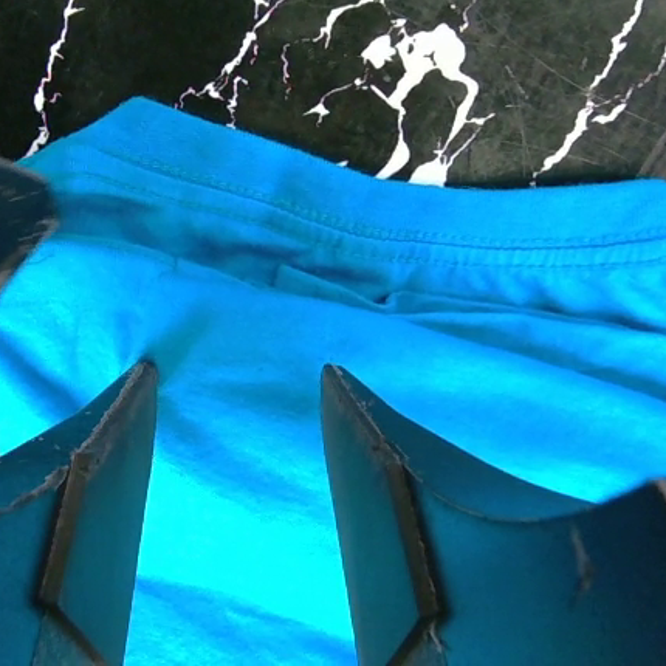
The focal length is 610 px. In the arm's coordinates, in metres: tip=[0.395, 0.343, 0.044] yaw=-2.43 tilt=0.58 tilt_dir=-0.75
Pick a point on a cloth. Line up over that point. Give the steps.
Cloth: at (549, 326)
Spot straight below the gripper: (240, 356)
Offset right in the picture ≈ 0.082 m
Offset up in the picture ≈ 0.007 m
Picture right, in the arm's axes = (cos(yaw), sin(yaw)) = (cos(-2.43), sin(-2.43)) = (-0.757, -0.653)
Picture up, in the arm's axes = (-sin(yaw), cos(yaw)) = (0.653, -0.757)
Move = offset right * picture right + offset up * picture up = 0.082 * (-0.757, -0.653) + 0.007 * (0.653, -0.757) = (-0.058, -0.059) m
New position = tip + move = (0.395, 0.343) + (-0.058, -0.059) = (0.337, 0.284) m
Distance to move = sqrt((-0.058)^2 + (-0.059)^2) = 0.083 m
Already lined up (within 0.02 m)? 0.083 >= 0.02, so no
